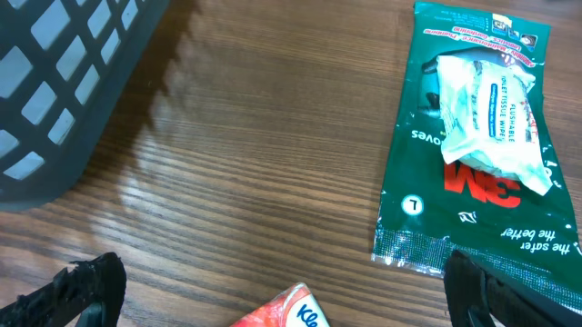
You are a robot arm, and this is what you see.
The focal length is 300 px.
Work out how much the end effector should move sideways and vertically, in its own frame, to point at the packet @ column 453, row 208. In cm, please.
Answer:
12.0 right, 5.2 down
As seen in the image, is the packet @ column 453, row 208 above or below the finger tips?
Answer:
above
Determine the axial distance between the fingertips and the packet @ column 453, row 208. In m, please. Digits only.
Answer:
0.109
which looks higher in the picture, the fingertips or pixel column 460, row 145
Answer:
pixel column 460, row 145
